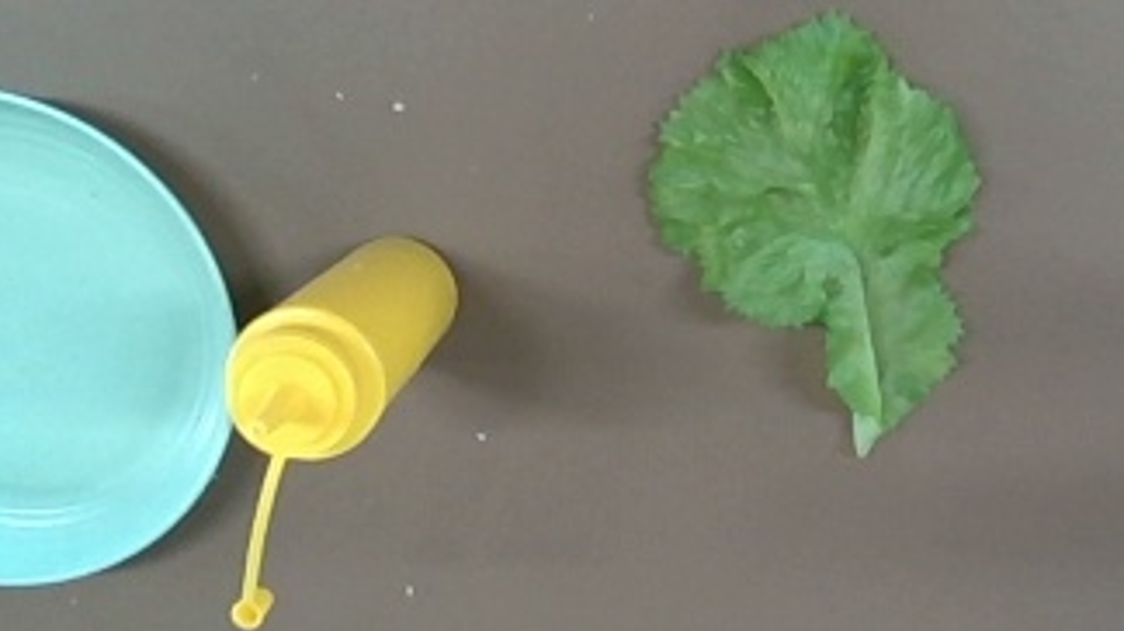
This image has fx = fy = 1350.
width (the green lettuce leaf) (centimetres): 14.2
the yellow squeeze bottle observed depth (centimetres): 38.6
the green lettuce leaf seen at (813, 178) → the yellow squeeze bottle seen at (320, 365) length (centimetres): 21.2
